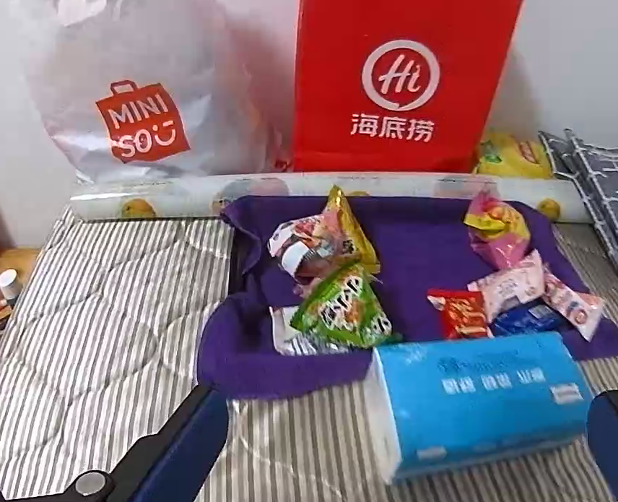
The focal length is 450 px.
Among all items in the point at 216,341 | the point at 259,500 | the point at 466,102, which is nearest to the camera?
the point at 259,500

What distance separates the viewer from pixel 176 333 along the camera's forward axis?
376 millimetres

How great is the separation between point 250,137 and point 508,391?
0.379 meters

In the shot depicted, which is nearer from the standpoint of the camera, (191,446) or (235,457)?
(191,446)

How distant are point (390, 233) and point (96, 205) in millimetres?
336

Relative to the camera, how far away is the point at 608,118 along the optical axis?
604 millimetres

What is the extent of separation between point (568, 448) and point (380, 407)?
0.164m

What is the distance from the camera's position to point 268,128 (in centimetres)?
54.0

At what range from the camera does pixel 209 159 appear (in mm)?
475

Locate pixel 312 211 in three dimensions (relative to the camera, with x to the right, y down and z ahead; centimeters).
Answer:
(0.3, -4.2, 47.3)

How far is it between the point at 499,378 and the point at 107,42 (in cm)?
44.1

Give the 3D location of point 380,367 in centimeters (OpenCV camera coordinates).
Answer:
(4.7, 7.9, 29.0)

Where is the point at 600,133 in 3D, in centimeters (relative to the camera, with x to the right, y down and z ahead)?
(48.9, -21.1, 62.4)

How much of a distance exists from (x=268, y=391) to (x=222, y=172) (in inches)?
10.34

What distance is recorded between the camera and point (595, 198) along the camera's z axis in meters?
0.490

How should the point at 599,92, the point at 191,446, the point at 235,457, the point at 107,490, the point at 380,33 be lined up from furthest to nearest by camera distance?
the point at 599,92 > the point at 380,33 > the point at 235,457 > the point at 191,446 > the point at 107,490

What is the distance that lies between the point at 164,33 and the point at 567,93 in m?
0.582

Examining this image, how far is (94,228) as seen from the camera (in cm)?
47.6

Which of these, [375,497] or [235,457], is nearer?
[375,497]

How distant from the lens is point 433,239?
0.474m

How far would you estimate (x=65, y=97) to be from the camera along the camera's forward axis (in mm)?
412

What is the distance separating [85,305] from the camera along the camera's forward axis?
1.294 feet

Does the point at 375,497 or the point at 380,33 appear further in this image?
the point at 380,33
